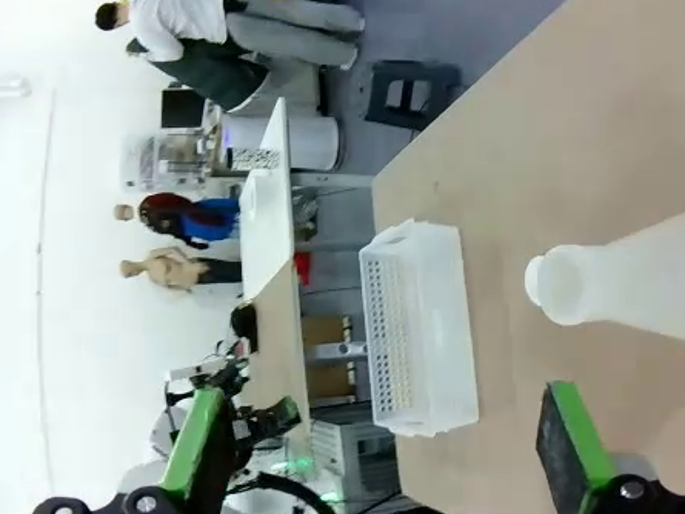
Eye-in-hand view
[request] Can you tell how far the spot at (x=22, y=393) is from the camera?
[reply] about 396.4cm
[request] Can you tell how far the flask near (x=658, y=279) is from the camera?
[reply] about 30.5cm
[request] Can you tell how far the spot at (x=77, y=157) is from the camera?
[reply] about 462.5cm
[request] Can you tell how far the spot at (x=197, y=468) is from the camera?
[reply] about 10.9cm
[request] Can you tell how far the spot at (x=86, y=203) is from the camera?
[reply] about 459.3cm
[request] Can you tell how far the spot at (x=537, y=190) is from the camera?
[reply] about 58.7cm
